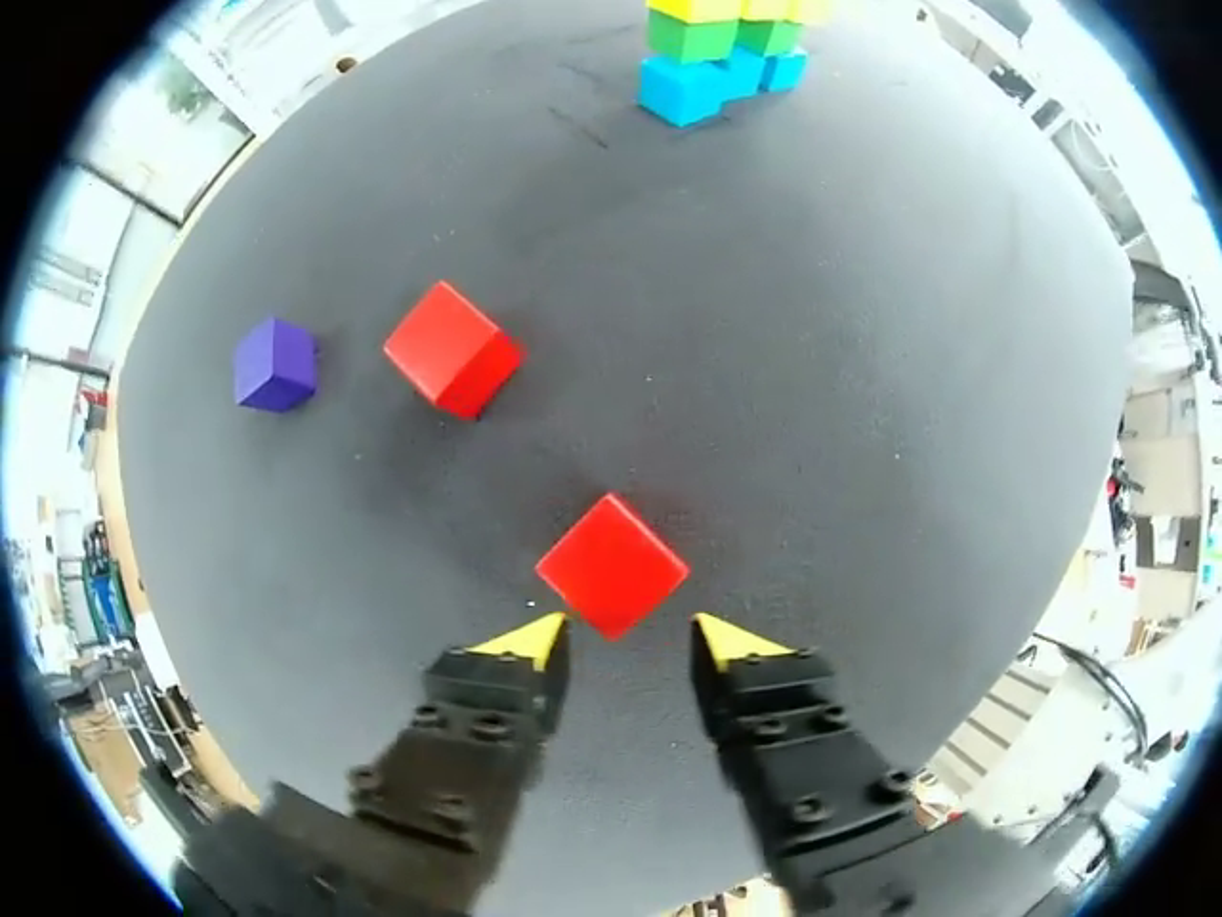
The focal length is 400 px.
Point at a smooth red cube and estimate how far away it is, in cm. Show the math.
Location: (608, 568)
Edge pixels: (571, 528), (652, 609)
Size in pixels = sqrt((652 - 571)**2 + (609 - 528)**2) = 115 px
Actual size ~ 3.0 cm
Distance from the camera = focal length * actual size / size in pixels = 400 * 3.0 / 115 = 10.4 cm
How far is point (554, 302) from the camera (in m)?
0.137
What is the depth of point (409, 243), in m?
0.139
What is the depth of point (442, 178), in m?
0.142
